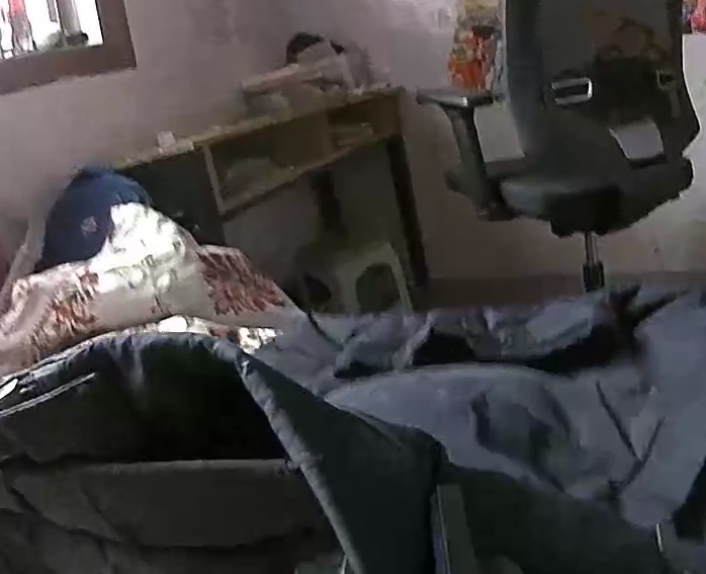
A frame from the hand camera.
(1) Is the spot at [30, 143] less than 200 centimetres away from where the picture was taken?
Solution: Yep.
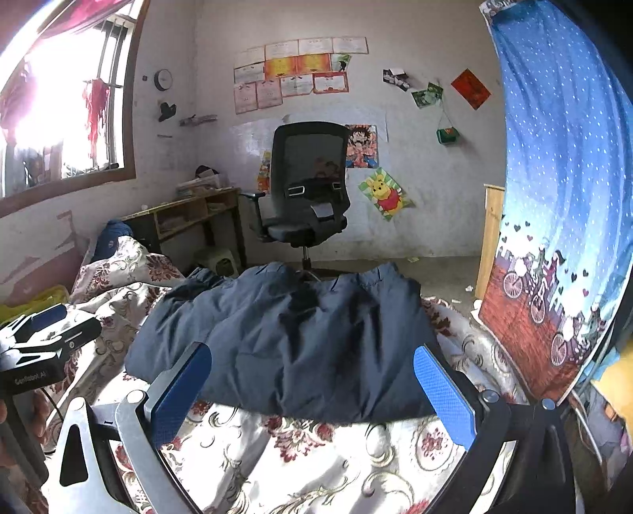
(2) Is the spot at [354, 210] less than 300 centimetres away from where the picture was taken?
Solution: Yep.
